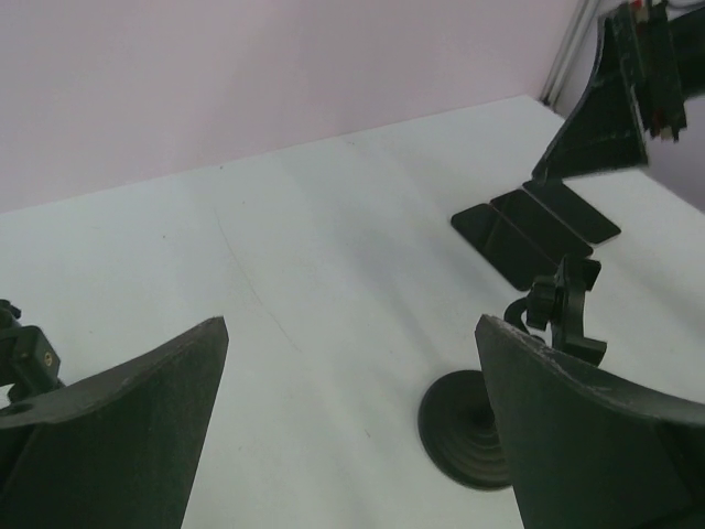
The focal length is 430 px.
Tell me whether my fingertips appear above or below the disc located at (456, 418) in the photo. above
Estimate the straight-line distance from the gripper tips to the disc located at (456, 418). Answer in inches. approximately 11.9 in
